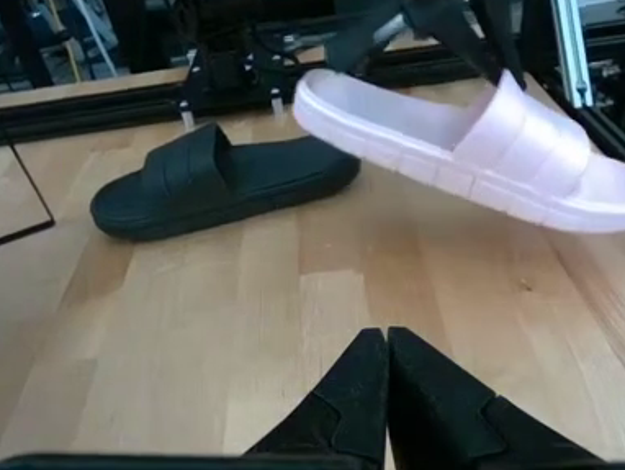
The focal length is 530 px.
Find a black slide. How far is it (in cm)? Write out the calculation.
Location: (210, 182)
Opposite edges: (208, 124), (234, 219)
Size in pixels = √((234 − 208)² + (219 − 124)²) = 98 px
True size ≈ 8.6 cm
Distance from the camera = focal length × true size ÷ size in pixels = 530 × 8.6 ÷ 98 = 46.5 cm
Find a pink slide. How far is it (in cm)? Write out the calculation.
Location: (499, 151)
Opposite edges: (458, 194), (502, 76)
Size in pixels = √((502 − 458)² + (194 − 76)²) = 126 px
True size ≈ 7.3 cm
Distance from the camera = focal length × true size ÷ size in pixels = 530 × 7.3 ÷ 126 = 30.7 cm
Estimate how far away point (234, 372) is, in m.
0.341
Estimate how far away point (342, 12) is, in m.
0.847
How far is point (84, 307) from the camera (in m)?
0.405
